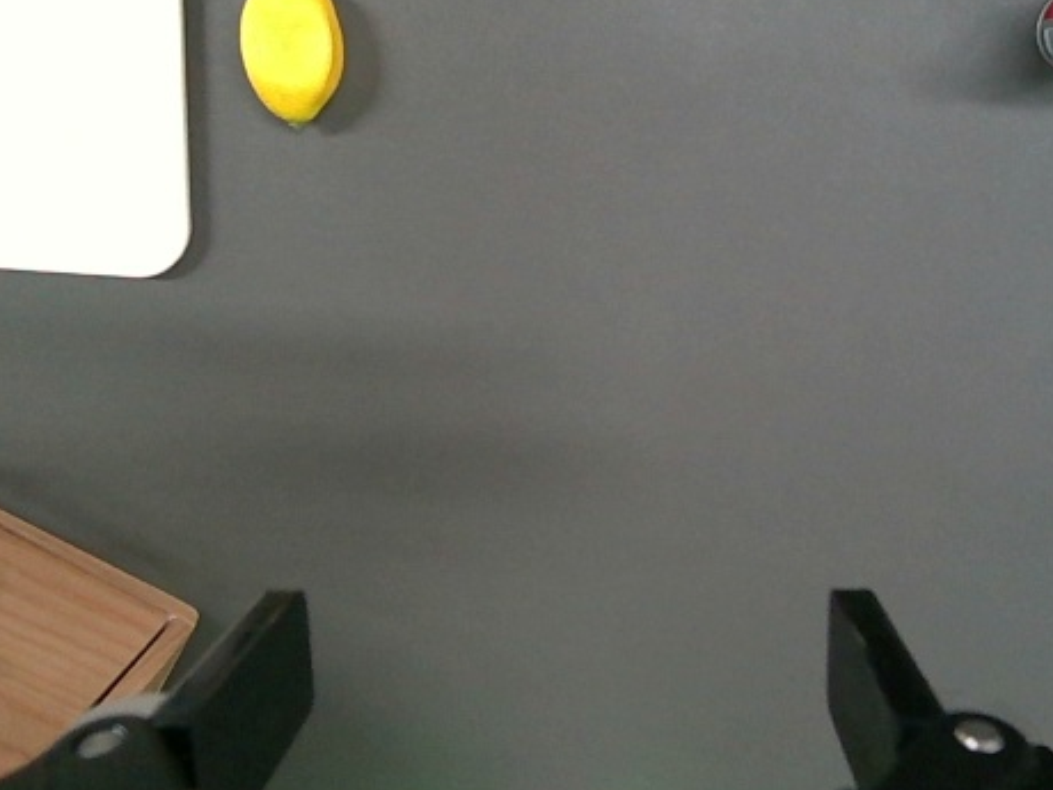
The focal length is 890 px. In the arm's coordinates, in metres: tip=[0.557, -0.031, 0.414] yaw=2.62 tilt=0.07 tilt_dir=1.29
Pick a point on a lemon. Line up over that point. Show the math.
Lemon: at (291, 40)
Going straight down, the gripper lands at: (590, 252)
Gap right in the picture ≈ -0.169 m
Gap up in the picture ≈ 0.136 m
Picture right, in the arm's axes = (cos(yaw), sin(yaw)) = (cos(2.62), sin(2.62)) = (-0.867, 0.498)
Picture up, in the arm's axes = (-sin(yaw), cos(yaw)) = (-0.498, -0.867)
Move = gap right × picture right + gap up × picture up = -0.169 × (-0.867, 0.498) + 0.136 × (-0.498, -0.867) = (0.079, -0.202) m
Goal = tip + move = (0.557, -0.031) + (0.079, -0.202) = (0.636, -0.233) m
Length of the move = √(0.079² + (-0.202)²) = 0.217 m
Lined up before the move (within 0.02 m)? 0.217 ≥ 0.02, so no
